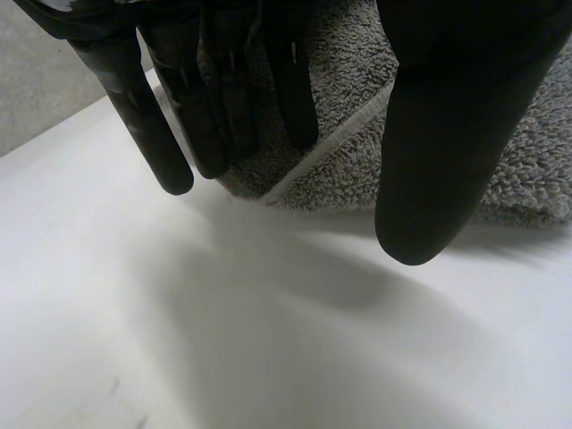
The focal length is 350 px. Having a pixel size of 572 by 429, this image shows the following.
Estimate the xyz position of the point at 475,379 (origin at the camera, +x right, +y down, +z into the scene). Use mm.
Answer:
(84, 73, 156)

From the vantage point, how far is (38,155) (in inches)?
18.72

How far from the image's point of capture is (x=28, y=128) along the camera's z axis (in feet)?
1.82

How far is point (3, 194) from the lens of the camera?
1.310ft

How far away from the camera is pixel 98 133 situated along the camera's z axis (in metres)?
0.45

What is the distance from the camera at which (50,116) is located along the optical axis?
571mm

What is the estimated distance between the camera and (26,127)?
554 mm

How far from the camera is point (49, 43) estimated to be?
0.54 meters

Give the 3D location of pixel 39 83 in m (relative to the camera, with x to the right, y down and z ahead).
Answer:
(-0.391, -0.212, 0.550)

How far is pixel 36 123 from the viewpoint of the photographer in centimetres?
56.1

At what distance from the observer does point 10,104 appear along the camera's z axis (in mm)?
534
